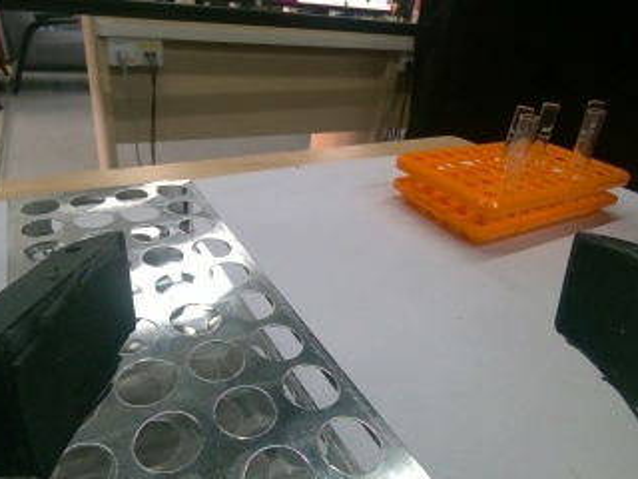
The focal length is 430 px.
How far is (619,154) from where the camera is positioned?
1127 mm

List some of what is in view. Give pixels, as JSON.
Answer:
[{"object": "rack", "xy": [206, 330]}]

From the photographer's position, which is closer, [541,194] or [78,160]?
[541,194]

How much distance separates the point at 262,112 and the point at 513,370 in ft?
5.311

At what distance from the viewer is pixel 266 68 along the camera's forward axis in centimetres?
164.6

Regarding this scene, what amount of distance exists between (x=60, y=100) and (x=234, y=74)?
2279 millimetres

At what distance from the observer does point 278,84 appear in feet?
5.590

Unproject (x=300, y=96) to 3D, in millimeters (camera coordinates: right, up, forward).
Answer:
(-79, 587, 1781)

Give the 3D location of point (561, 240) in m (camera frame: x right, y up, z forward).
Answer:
(0.238, -0.001, 0.435)

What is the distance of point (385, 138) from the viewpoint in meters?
2.028

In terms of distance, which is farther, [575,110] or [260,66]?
[260,66]

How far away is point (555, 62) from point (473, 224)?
3.628ft

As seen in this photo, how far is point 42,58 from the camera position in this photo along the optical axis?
3351mm

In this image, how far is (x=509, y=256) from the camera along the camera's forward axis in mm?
393

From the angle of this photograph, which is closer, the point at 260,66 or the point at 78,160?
the point at 260,66

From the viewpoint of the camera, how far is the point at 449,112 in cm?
155.4

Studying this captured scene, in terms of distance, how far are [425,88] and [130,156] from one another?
1.089 metres

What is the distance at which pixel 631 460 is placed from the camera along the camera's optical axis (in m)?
0.223
